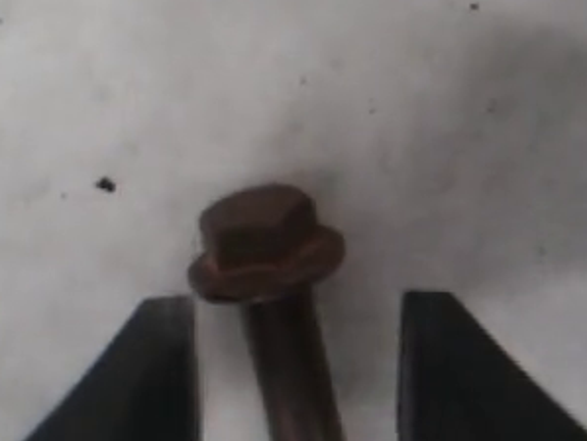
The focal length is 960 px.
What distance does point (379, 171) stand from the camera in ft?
0.44

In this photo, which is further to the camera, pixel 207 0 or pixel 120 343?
pixel 207 0

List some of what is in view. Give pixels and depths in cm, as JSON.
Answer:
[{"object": "copper-coloured bolt", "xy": [291, 422], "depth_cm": 13.4}]

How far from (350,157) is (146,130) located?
29 millimetres

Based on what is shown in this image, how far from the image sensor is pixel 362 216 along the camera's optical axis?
0.14 metres

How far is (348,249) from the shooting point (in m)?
0.14

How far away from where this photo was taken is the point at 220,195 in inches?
5.31

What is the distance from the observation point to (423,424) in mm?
106

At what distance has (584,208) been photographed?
137mm

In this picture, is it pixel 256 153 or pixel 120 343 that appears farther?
pixel 256 153

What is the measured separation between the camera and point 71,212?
135 mm

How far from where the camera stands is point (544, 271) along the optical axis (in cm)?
13.9

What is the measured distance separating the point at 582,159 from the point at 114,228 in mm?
66

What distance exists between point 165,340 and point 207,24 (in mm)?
47

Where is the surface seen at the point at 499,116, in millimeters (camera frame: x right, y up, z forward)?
(29, 14, 133)

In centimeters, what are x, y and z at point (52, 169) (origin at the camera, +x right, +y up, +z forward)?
(-3.4, 0.7, 13.4)

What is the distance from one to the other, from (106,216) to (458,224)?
4.9cm
